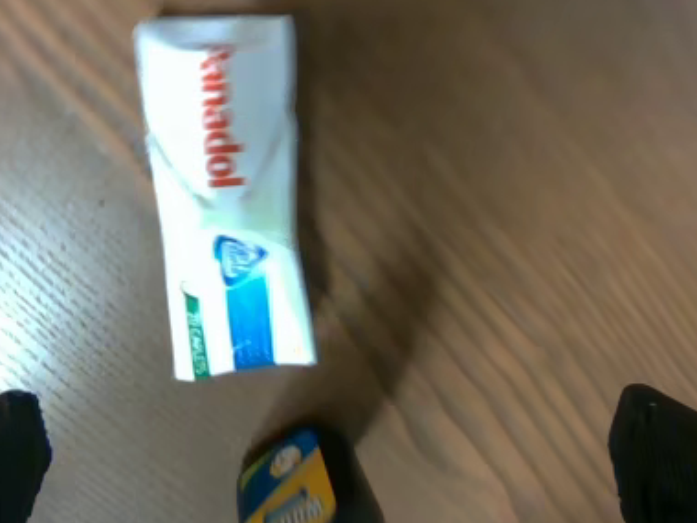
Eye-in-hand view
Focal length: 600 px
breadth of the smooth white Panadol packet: 4.5 cm
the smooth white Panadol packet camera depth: 19.4 cm
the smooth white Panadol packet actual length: 12.2 cm
